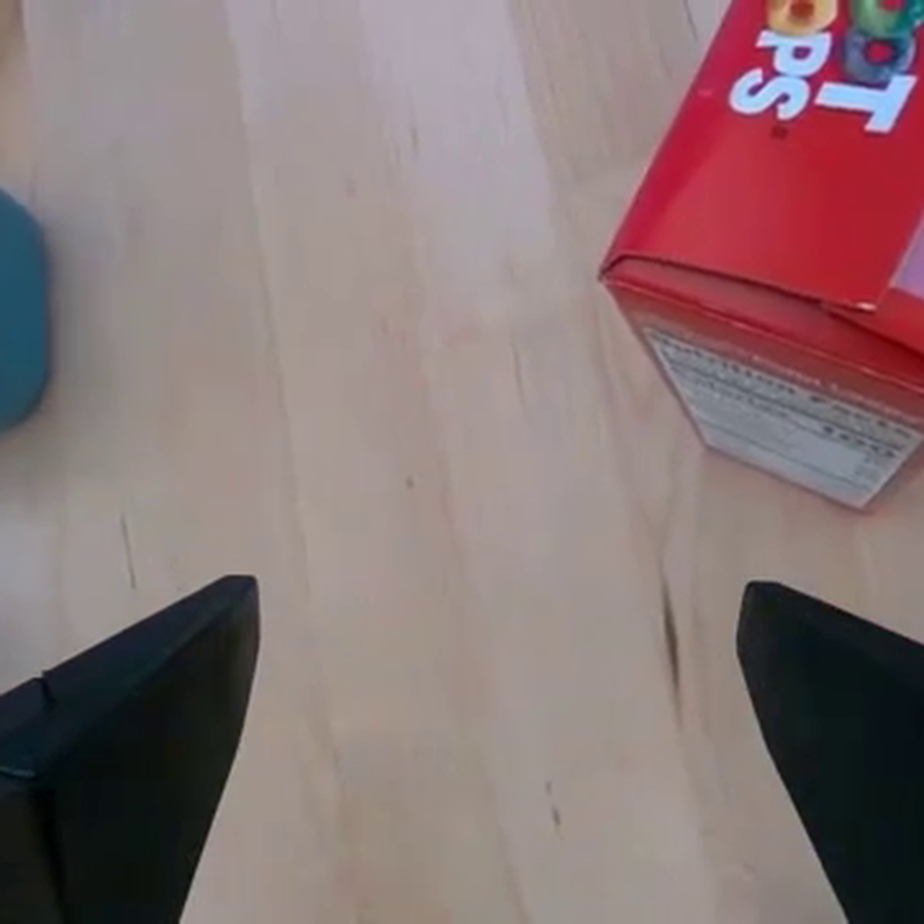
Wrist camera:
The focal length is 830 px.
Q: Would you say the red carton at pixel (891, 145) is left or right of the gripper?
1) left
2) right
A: 2)
